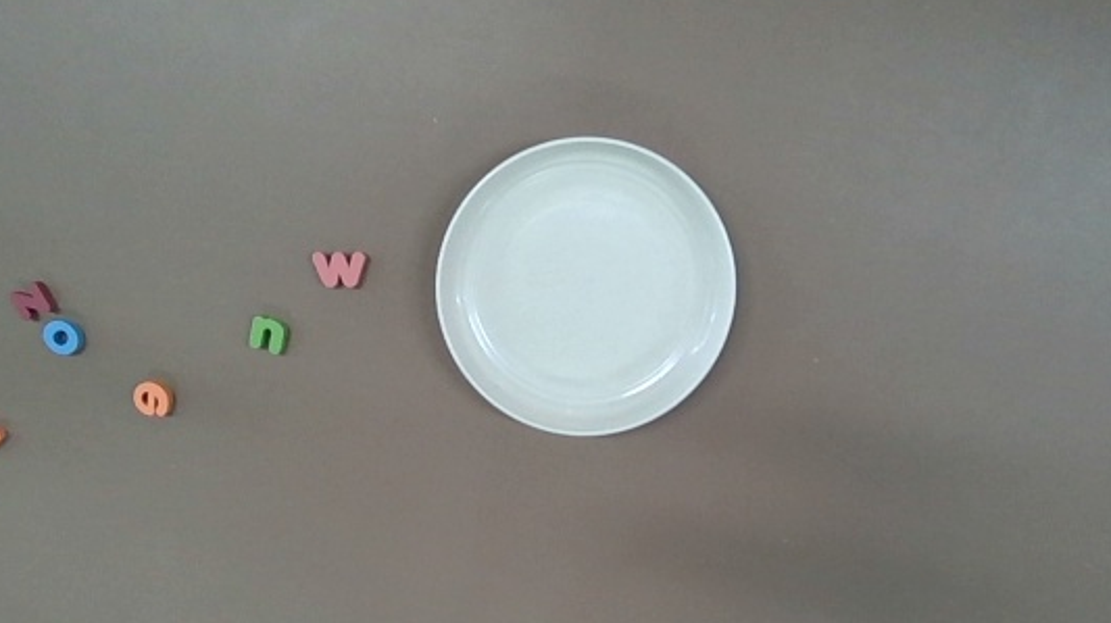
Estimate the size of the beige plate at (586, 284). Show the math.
Actual span ≈ 20.1 cm
Edges: (434, 287), (736, 287)
Span in the image = 736 - 434 = 302 px
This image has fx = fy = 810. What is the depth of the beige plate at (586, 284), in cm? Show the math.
Distance = focal length * actual span / span in the image = 810 * 20.1 / 302 = 53.9 cm
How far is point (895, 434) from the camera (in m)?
0.581
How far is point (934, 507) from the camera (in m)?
0.594
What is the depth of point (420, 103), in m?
0.529
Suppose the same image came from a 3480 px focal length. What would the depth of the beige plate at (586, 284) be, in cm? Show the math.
Distance = focal length * actual span / span in the image = 3480 * 20.1 / 302 = 231.6 cm
